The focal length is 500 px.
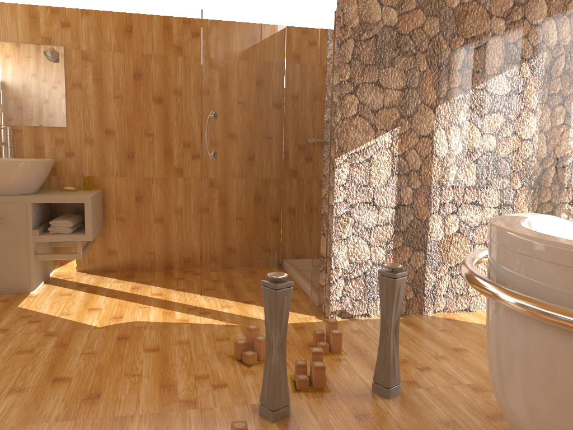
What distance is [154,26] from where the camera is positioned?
3345mm

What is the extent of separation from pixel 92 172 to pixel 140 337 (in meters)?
1.53

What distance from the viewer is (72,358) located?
205cm

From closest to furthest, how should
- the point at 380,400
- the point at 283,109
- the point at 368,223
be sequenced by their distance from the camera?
the point at 380,400 < the point at 368,223 < the point at 283,109

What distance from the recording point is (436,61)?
8.21ft

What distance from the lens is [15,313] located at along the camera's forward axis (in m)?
2.57

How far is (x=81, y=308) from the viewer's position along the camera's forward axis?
8.75 feet

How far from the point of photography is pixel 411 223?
2589mm

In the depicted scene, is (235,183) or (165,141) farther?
(165,141)

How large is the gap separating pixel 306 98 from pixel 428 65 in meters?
1.28

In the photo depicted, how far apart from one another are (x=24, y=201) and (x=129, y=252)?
2.75ft

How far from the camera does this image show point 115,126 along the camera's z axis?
3372 mm

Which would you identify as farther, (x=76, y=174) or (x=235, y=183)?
(x=76, y=174)

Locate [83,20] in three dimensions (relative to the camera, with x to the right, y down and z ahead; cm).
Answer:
(-133, -127, 324)

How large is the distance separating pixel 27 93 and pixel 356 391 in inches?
110

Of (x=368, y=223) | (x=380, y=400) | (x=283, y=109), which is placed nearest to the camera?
(x=380, y=400)

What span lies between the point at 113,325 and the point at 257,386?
3.13ft

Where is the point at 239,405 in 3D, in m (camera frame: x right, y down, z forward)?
(-0.16, 0.65, 1.71)

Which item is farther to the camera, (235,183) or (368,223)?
(235,183)

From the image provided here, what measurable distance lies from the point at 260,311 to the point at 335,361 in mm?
709

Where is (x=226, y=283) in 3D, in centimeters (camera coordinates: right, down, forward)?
(-37, 42, 309)

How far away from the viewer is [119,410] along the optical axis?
5.42 feet

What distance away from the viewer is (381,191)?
2527 mm
